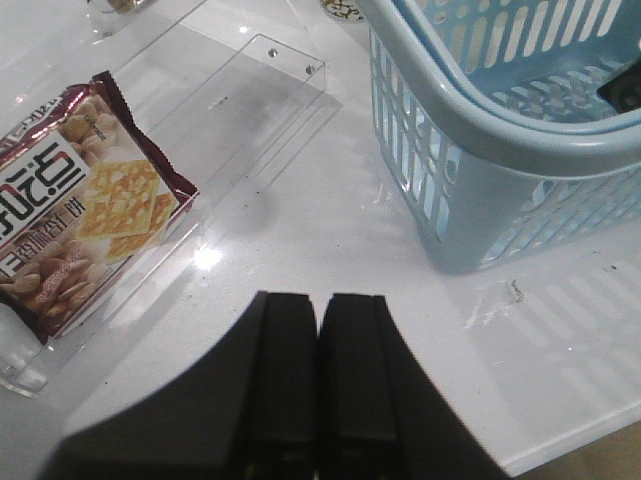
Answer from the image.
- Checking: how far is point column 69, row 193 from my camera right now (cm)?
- Roughly 30.5 cm.
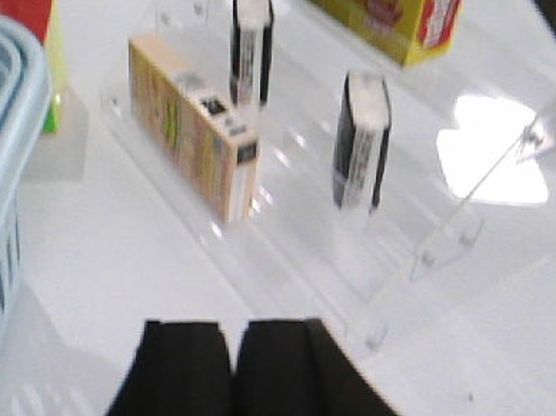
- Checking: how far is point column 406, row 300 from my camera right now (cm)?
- Roughly 50.6 cm.
